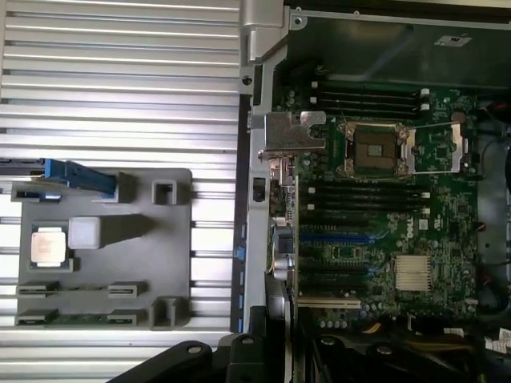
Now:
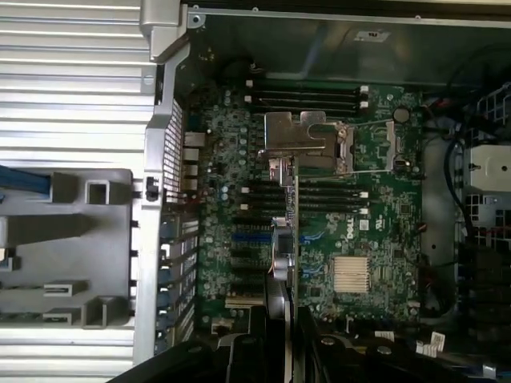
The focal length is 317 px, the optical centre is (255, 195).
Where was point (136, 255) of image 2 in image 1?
[195, 255]
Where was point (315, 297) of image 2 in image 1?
[377, 295]
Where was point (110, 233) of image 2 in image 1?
[170, 233]
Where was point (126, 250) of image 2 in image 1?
[187, 250]
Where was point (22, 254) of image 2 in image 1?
[81, 255]
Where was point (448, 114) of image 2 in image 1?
[502, 116]
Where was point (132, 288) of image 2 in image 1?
[192, 289]
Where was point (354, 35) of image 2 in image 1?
[436, 40]
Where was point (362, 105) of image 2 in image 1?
[423, 107]
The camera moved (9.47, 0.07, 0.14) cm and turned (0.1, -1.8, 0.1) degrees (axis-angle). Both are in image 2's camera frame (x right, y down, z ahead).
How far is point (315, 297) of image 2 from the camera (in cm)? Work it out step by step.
Same point in image 1: (377, 295)
Lens distortion: small
Corrected for the turn = (377, 295) rotated by (-0.1, 1.8, -0.1) degrees = (389, 297)
Parallax in x = 389 - 315 = 74 px
Pixels from centre = 389 - 255 = 134 px
Depth = (focal length · move right - pixels from centre · move ahead) / parallax = (317 · 9.47 - 134 · 0.14) / 74 = (3001.99 - 18.76) / 74 = 2983.23 / 74 = 40.3 cm
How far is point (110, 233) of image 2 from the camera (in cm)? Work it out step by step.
Same point in image 1: (170, 233)
Lens distortion: small
Corrected for the turn = (170, 233) rotated by (-0.1, 1.8, -0.1) degrees = (181, 233)
Parallax in x = 181 - 110 = 71 px
Pixels from centre = 181 - 255 = -74 px
Depth = (focal length · move right - pixels from centre · move ahead) / parallax = (317 · 9.47 - (-74) · 0.14) / 71 = (3001.99 - (-10.36)) / 71 = 3012.35 / 71 = 42.4 cm
